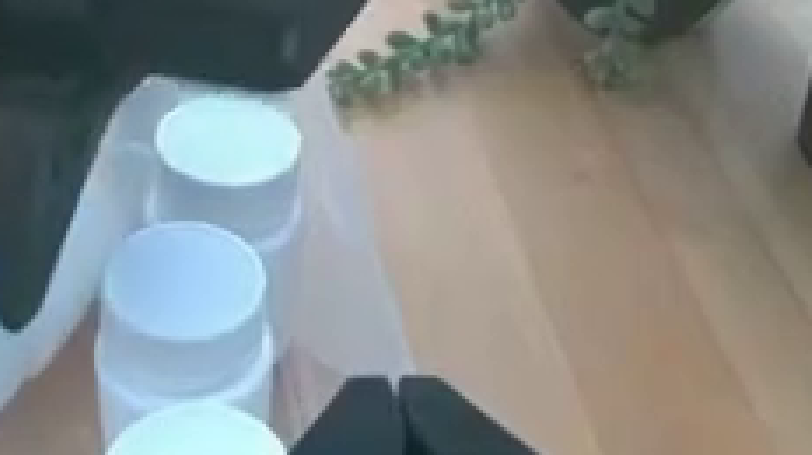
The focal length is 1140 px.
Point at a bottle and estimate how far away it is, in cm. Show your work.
Location: (187, 348)
Opposite edges: (99, 336), (262, 319)
Size in the image = √((262 - 99)² + (336 - 319)²) = 164 px
Real size ≈ 3.5 cm
Distance from the camera = focal length · real size / size in the image = 1140 · 3.5 / 164 = 24.3 cm
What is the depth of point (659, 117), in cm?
41.4
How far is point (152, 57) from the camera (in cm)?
17.8
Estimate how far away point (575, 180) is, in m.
0.387
